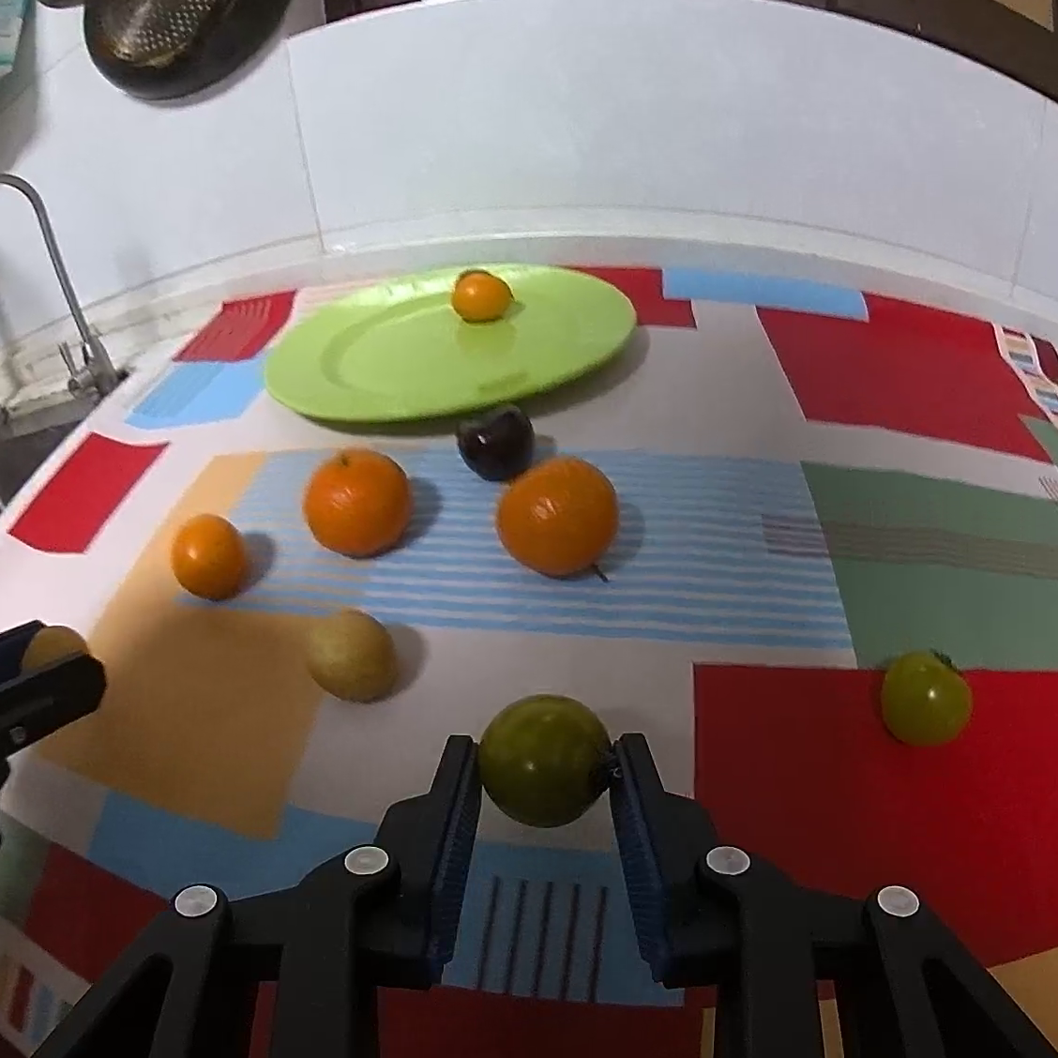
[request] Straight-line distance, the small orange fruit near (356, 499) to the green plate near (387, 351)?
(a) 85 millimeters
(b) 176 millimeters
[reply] b
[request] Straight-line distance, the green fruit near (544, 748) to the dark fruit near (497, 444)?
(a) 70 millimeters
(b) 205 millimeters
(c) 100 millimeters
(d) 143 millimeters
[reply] d
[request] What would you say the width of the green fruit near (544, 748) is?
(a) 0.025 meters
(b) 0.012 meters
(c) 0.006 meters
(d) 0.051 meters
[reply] a
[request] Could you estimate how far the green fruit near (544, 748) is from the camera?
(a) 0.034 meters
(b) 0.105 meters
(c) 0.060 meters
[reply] b
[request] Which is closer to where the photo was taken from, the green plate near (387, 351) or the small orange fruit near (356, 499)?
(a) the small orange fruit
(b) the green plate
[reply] a
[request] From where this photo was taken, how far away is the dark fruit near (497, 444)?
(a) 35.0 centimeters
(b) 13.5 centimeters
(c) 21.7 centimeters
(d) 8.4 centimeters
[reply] c
